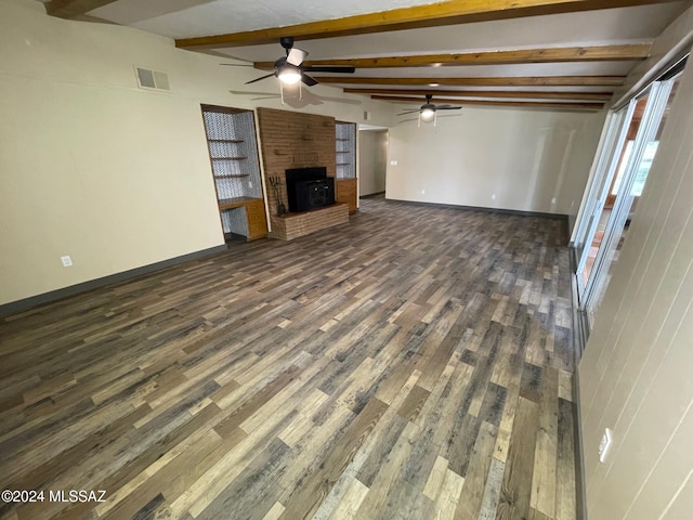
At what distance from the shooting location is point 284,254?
4625mm

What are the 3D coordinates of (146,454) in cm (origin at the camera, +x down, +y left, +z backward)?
(110, 113, -157)

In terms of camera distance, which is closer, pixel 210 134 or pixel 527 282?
pixel 527 282

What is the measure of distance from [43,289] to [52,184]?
1183 millimetres

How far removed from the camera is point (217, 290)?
343 centimetres

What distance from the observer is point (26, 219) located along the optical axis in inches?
114

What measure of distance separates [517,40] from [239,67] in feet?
12.6

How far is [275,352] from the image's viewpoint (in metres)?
2.36

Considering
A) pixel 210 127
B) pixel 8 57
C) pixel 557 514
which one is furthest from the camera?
pixel 210 127

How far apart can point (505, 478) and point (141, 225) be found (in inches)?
179

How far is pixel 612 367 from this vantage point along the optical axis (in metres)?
1.43

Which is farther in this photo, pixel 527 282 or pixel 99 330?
pixel 527 282

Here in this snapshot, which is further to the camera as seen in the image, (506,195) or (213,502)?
(506,195)

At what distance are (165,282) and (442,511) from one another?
381 cm

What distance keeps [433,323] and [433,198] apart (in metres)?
6.22

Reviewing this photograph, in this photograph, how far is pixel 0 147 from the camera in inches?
104

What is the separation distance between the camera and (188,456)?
1556mm

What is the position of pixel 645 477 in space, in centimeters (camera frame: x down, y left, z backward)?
(71, -98, -91)

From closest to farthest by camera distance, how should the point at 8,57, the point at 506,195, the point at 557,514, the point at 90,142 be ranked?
1. the point at 557,514
2. the point at 8,57
3. the point at 90,142
4. the point at 506,195

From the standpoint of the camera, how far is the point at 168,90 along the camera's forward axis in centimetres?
365

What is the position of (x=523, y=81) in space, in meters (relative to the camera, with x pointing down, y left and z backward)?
(-2.48, -2.47, -3.86)

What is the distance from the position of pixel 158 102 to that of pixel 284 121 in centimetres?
206

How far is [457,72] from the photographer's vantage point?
3.86m
